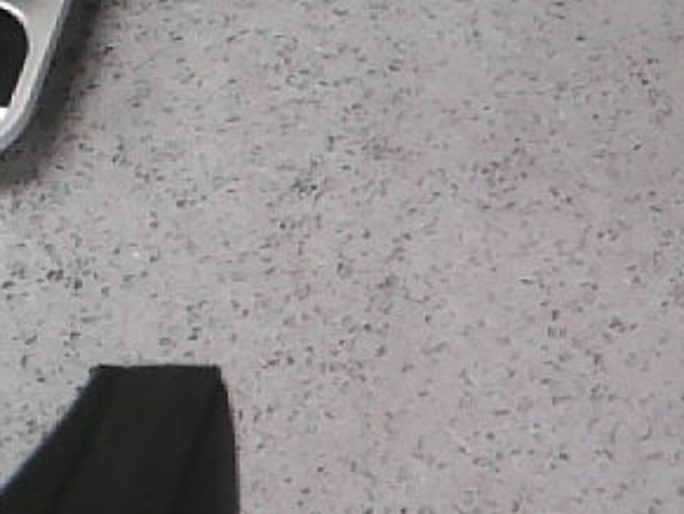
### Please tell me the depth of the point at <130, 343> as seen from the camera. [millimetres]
about 281mm

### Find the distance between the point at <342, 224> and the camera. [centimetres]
about 29.6cm

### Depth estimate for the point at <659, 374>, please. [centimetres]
about 27.4cm

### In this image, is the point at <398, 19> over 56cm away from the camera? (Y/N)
N

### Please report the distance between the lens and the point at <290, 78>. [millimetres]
about 319mm

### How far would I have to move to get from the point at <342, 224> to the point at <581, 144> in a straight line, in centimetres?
about 6.9cm

